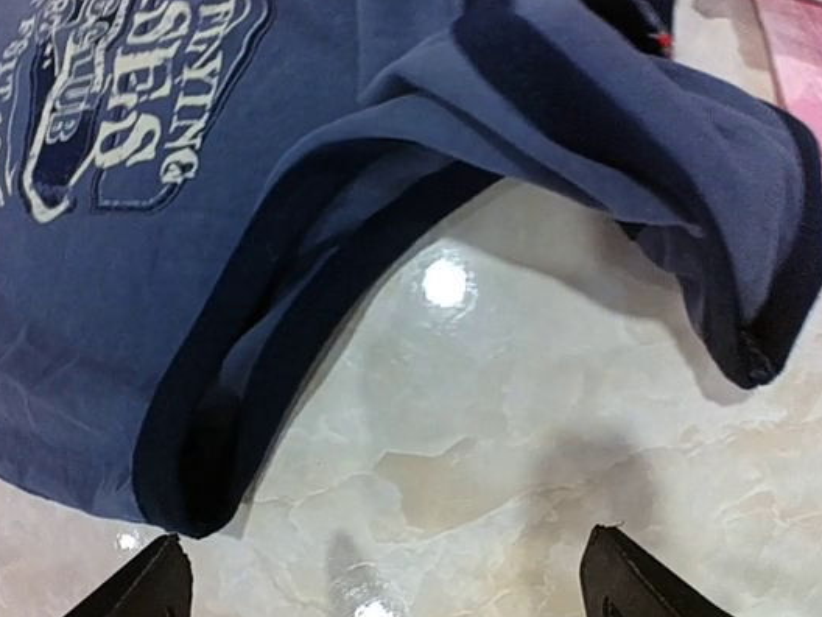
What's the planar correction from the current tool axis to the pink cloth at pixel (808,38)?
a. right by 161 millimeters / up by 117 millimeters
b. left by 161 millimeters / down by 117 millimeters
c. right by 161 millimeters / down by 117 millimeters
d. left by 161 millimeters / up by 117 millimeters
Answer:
a
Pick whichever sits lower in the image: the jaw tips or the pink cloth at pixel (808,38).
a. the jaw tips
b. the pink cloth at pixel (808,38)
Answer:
a
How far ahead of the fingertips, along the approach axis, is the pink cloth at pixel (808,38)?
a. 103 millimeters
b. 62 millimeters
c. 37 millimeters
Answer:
a
